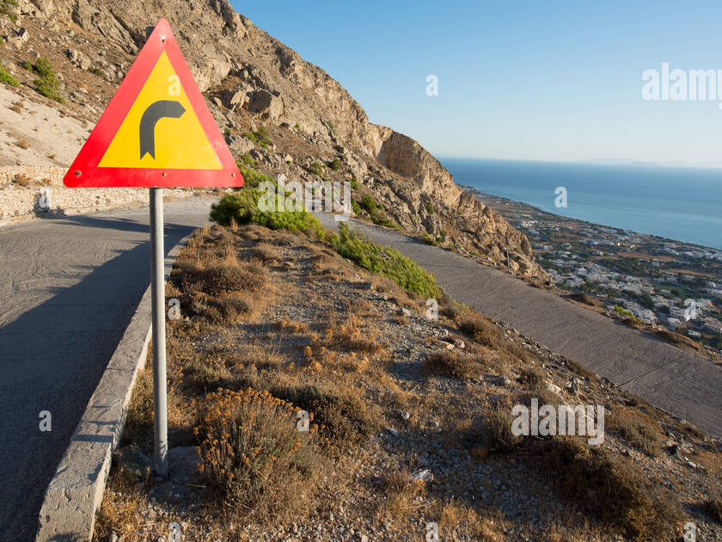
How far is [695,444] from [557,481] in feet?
18.7

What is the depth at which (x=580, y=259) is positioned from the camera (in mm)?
48277

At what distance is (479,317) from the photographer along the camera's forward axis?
9744mm

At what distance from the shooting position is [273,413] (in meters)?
3.36

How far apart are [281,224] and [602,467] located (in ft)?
32.6

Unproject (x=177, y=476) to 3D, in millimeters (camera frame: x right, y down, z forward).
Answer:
(-1254, 1366, 2917)

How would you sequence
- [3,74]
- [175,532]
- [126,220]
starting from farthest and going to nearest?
[3,74], [126,220], [175,532]

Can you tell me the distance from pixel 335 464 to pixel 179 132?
2647mm

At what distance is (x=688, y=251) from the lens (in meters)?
57.2

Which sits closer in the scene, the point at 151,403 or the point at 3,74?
the point at 151,403

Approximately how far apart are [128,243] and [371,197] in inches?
1087

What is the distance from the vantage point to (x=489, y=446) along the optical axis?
417 centimetres

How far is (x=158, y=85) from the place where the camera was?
7.28 feet

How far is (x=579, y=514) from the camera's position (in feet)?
11.6

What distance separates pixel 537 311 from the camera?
16054mm

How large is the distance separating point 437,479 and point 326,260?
250 inches

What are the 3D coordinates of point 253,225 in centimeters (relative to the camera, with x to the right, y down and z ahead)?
(-304, -129, 1180)

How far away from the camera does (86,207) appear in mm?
14758

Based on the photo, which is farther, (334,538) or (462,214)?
(462,214)

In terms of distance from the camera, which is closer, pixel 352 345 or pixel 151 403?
pixel 151 403

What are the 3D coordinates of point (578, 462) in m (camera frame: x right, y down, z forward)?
(1.67, 1.49, 3.87)

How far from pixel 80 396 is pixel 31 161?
1633 cm

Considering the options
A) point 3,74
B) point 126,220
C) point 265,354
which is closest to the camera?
point 265,354
